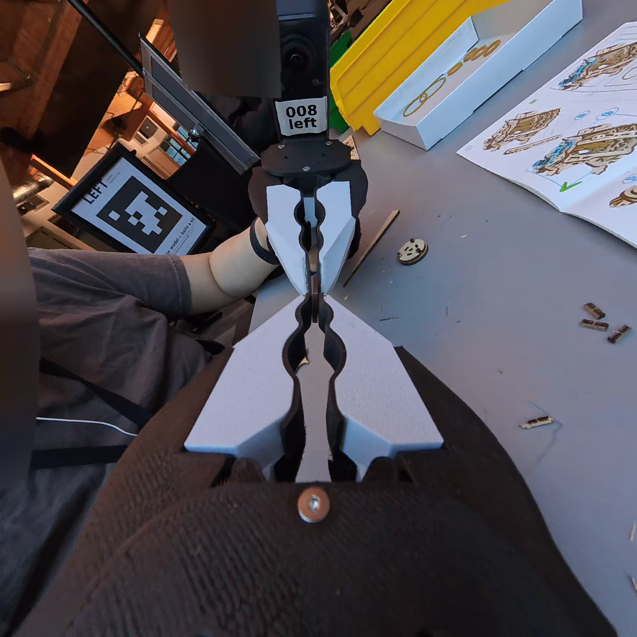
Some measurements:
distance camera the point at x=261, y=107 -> about 75.3 cm
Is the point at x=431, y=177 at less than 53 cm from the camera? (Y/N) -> Y
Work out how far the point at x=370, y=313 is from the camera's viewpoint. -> about 23.5 cm
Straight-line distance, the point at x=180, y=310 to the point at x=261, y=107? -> about 66.8 cm
